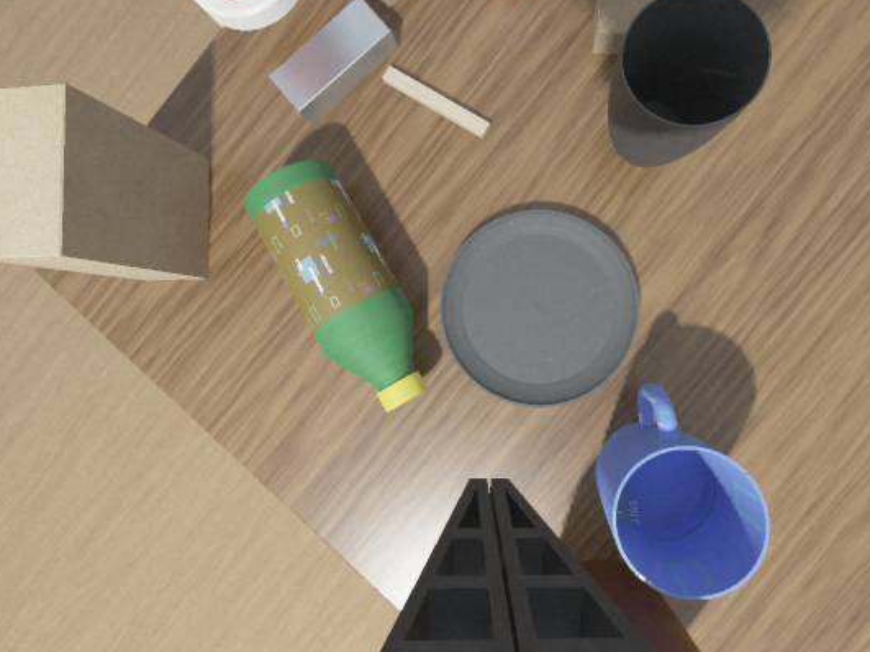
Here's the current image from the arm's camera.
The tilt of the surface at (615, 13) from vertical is 90 deg.
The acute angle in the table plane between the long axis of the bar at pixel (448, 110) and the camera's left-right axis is 32 deg.
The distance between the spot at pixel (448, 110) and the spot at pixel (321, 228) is 12.8 cm.
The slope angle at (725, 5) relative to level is 90 deg.
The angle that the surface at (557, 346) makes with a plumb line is 90 deg.
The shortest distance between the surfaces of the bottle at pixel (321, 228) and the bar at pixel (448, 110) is 7.6 cm.
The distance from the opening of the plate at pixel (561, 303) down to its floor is 0.8 cm.
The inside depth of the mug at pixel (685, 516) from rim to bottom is 8.7 cm.
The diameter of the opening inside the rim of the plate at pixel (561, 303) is 12.9 cm.
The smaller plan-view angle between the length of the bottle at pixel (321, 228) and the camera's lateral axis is 60 deg.
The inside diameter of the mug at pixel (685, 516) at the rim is 7.2 cm.
